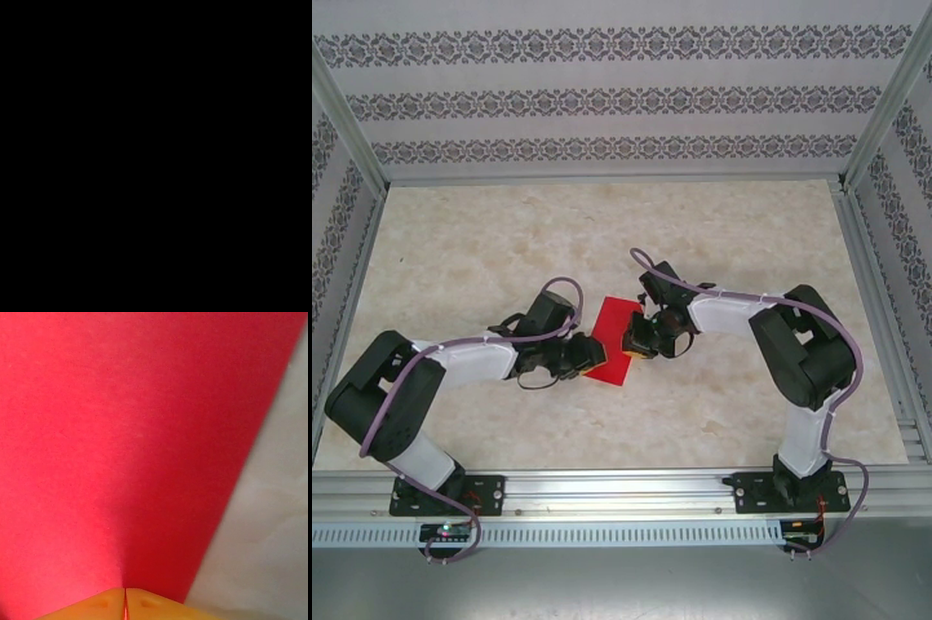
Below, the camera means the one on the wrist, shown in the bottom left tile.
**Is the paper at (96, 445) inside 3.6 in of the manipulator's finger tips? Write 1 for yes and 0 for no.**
1

